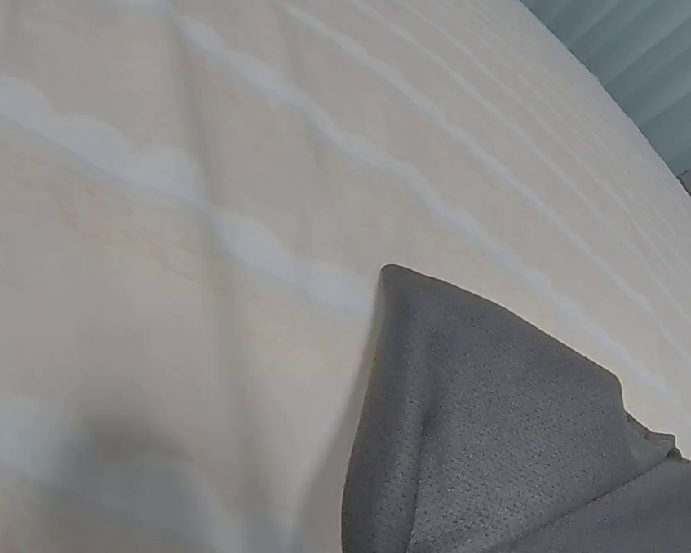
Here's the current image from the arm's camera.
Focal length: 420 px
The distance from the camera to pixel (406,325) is 13.2 centimetres.
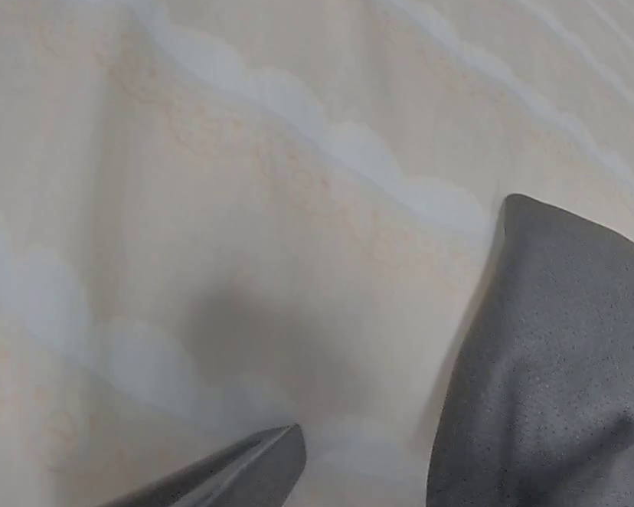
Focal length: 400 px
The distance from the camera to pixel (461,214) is 11.8 centimetres.
